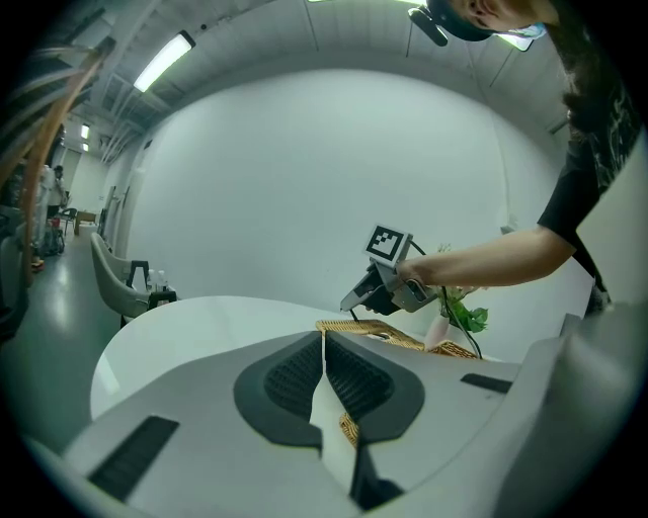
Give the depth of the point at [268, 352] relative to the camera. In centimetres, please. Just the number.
7.1
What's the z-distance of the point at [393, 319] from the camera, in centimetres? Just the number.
55.6
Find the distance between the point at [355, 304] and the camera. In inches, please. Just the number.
11.2
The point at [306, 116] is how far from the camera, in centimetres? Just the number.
65.7
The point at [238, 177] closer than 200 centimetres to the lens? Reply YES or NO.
YES
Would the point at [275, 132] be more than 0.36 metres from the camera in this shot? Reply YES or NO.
YES
